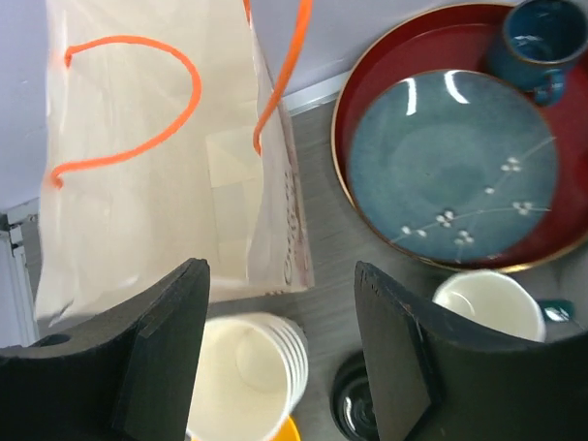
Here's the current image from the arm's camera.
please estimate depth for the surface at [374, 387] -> 12.0 cm.
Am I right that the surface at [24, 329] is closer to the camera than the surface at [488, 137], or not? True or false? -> False.
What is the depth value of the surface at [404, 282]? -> 41.8 cm.
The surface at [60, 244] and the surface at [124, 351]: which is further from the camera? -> The surface at [60, 244].
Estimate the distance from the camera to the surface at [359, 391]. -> 36.5 cm.
